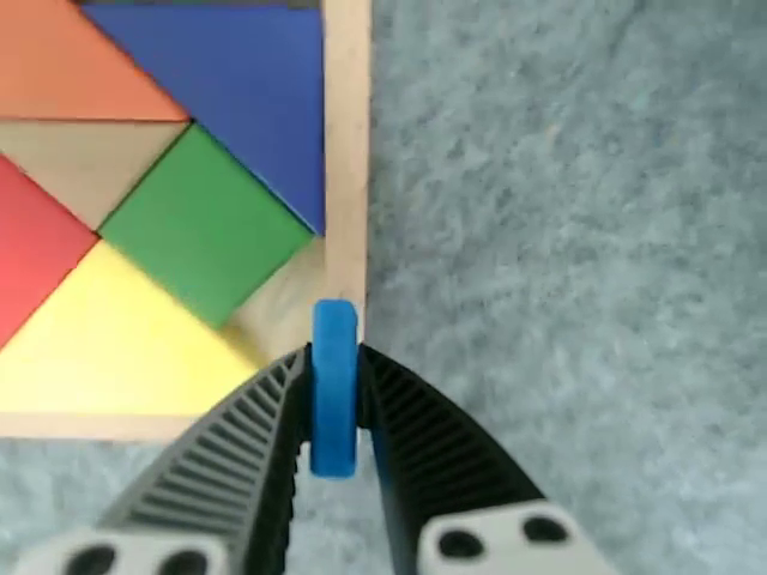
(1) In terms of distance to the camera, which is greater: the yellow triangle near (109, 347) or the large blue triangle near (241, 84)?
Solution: the yellow triangle
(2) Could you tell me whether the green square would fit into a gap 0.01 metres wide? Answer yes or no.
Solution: no
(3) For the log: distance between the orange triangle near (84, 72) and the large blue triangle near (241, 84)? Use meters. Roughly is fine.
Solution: ~0.03 metres
